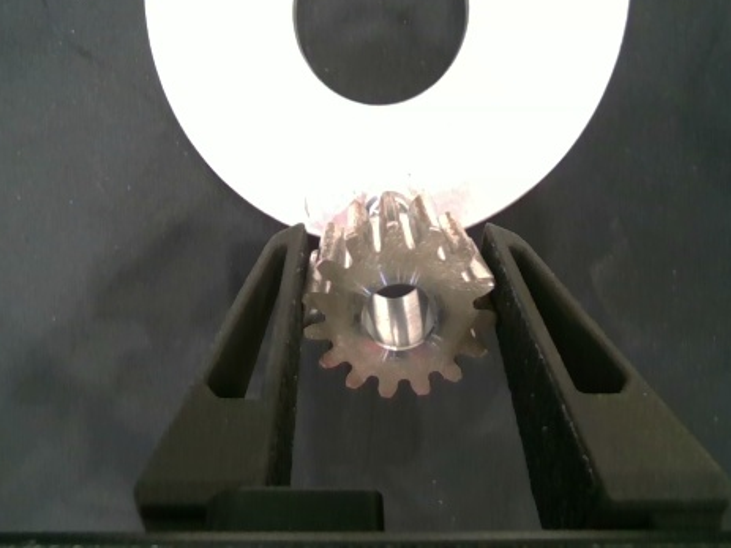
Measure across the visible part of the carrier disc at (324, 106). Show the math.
Actual size: about 12.6 cm
Edge pixels: (171, 106), (596, 106)
Apparent size = 596 - 171 = 425 px
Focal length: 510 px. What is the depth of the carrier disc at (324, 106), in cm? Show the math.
Depth = focal length * actual size / apparent size = 510 * 12.6 / 425 = 15.1 cm
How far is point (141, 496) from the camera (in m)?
0.06
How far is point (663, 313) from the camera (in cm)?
17.4
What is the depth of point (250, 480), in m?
0.07
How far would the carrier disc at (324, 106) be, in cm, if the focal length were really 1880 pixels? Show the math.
Depth = focal length * actual size / apparent size = 1880 * 12.6 / 425 = 55.7 cm
